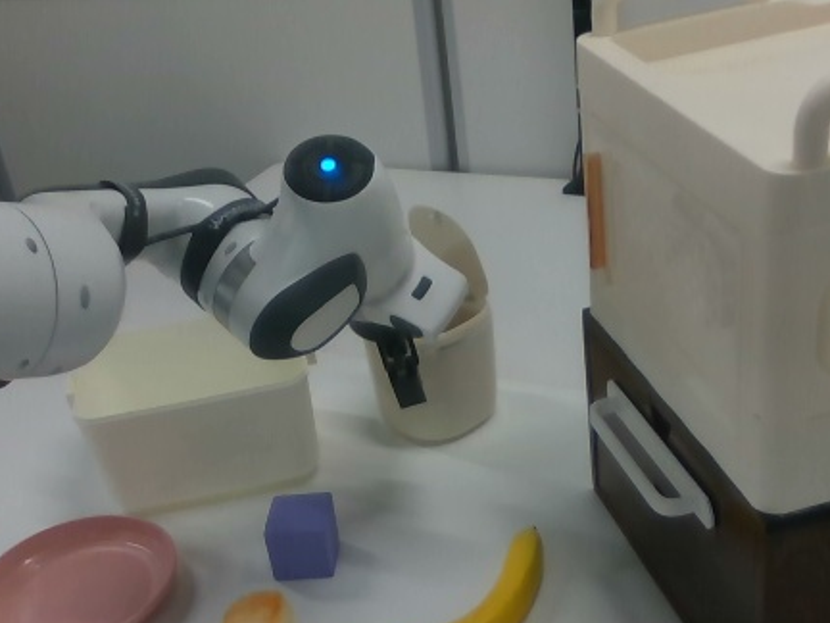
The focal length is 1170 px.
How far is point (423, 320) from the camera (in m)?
0.991
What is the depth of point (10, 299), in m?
0.670
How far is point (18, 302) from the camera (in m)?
0.674
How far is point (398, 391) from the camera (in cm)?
109.9
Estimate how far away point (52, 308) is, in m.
0.695
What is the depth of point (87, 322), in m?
0.718
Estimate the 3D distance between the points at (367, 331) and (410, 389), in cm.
7.5
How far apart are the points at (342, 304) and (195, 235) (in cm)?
12.8
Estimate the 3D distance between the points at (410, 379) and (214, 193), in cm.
26.1
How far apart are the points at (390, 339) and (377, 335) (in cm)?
1.5
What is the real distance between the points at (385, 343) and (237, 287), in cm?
21.4
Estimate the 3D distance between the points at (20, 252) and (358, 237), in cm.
29.6
